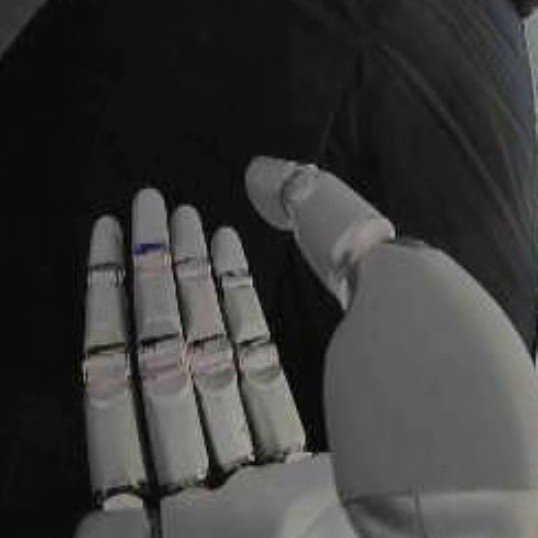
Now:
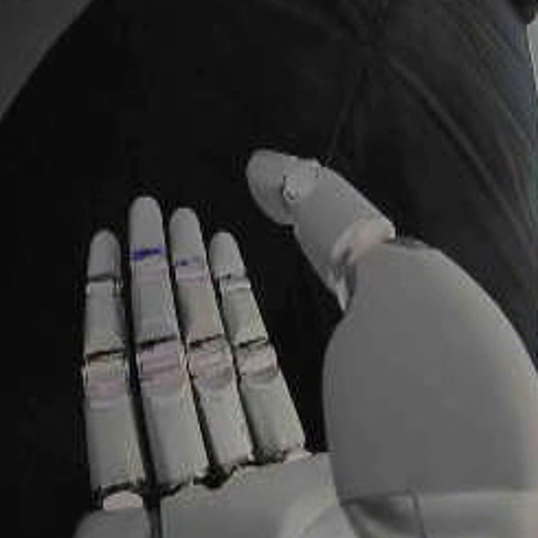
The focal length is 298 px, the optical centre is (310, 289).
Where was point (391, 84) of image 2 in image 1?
[387, 75]
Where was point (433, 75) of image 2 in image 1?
[430, 68]
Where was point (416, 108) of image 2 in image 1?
[411, 100]
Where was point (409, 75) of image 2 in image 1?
[405, 67]
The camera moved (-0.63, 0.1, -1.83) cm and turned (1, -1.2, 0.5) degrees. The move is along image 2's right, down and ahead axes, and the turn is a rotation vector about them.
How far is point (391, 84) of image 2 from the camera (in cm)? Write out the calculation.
Match in image 1: (387, 75)
Lens distortion: too large to triangulate
Depth ≈ 84.0 cm
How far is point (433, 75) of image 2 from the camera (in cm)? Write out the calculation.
Match in image 1: (430, 68)
Lens distortion: too large to triangulate
Depth ≈ 98.0 cm
